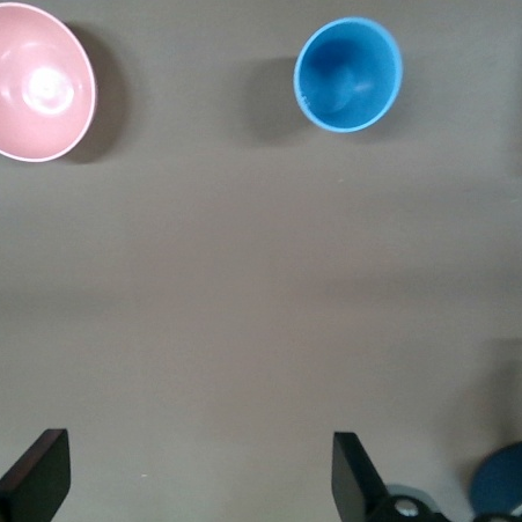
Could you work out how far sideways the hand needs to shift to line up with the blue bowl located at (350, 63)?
0.123 metres right.
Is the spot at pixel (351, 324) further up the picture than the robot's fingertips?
Yes.
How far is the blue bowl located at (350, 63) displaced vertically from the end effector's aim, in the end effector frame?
0.233 metres up.
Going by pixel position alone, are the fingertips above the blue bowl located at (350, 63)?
No.
